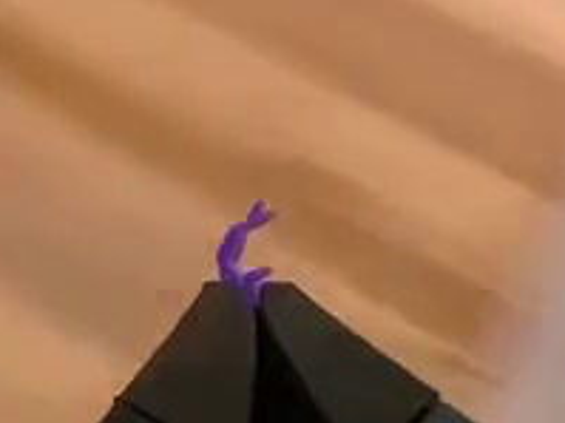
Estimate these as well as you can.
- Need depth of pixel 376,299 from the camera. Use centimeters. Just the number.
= 22.7
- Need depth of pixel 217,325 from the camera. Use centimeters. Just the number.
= 9.2
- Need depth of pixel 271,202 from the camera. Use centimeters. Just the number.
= 23.0
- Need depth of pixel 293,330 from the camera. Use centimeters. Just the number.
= 9.2
